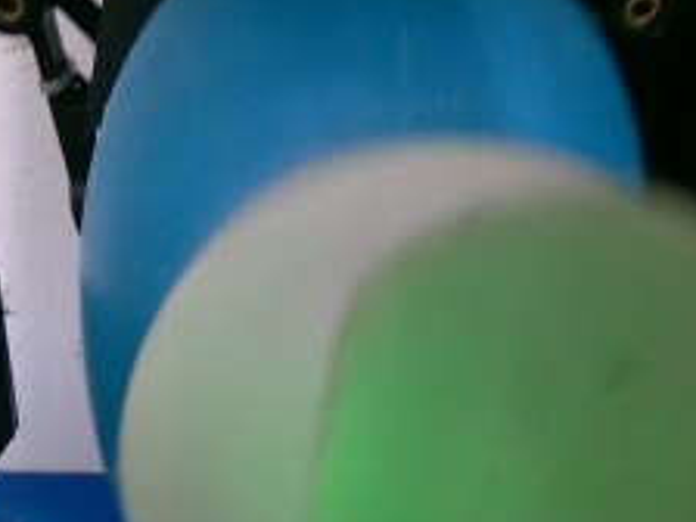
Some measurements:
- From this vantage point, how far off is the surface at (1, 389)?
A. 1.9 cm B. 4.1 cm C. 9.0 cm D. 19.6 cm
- C
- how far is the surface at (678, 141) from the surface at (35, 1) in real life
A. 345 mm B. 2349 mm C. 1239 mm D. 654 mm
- A
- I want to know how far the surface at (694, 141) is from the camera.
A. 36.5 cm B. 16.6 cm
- A
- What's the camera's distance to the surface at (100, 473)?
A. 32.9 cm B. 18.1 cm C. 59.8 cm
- A
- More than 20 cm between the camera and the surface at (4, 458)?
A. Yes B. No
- A
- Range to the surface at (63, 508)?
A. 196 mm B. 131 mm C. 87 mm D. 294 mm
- D
